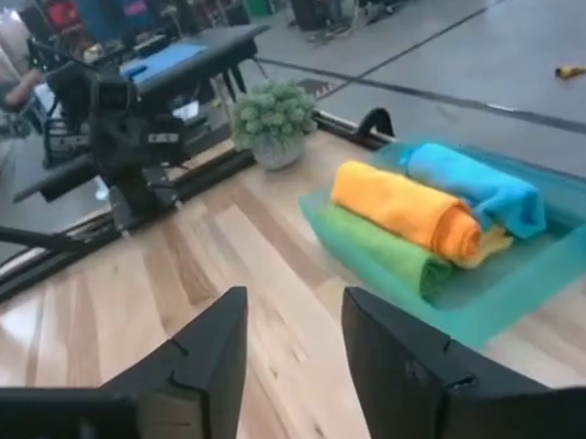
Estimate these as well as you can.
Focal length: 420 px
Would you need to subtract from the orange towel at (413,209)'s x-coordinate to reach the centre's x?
Yes.
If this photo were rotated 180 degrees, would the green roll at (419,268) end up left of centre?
Yes.
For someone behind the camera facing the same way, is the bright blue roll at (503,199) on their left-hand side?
No.
